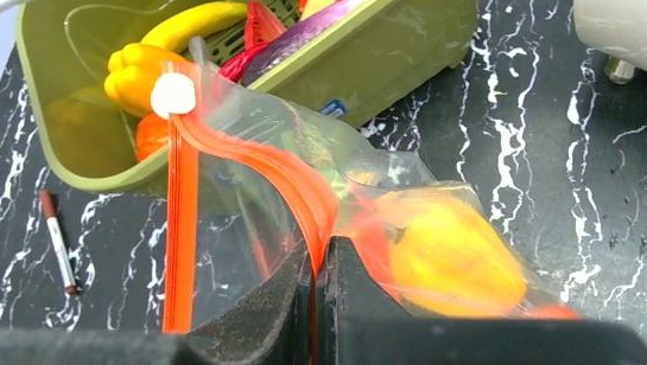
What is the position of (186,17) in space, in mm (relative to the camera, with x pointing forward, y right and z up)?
(559, -146, 177)

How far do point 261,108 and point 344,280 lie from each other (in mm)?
114

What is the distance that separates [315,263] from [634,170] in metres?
0.362

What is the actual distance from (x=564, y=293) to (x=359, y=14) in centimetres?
25.7

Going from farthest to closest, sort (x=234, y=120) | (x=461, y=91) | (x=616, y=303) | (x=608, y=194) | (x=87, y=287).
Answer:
(x=87, y=287), (x=461, y=91), (x=608, y=194), (x=616, y=303), (x=234, y=120)

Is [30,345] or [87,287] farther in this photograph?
[87,287]

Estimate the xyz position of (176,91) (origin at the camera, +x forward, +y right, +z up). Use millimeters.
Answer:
(198, -56, 34)

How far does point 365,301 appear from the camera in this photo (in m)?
0.094

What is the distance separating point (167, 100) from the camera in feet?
0.648

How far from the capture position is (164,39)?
0.561 meters

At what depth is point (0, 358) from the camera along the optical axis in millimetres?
33

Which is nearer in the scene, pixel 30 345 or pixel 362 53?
pixel 30 345

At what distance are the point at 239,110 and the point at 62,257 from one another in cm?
47.5

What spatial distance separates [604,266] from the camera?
378mm

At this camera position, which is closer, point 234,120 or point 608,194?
point 234,120

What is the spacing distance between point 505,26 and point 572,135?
0.126 m

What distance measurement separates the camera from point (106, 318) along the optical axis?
1.792ft

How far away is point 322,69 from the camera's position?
0.371 metres

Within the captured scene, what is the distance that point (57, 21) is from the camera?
50.8 cm

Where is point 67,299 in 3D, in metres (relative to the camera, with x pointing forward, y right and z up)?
(0.573, -0.280, -0.128)

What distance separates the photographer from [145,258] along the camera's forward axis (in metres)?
0.549

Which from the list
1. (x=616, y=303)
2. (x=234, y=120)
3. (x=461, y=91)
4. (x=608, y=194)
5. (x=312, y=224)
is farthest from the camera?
(x=461, y=91)

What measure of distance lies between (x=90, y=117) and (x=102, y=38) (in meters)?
0.113
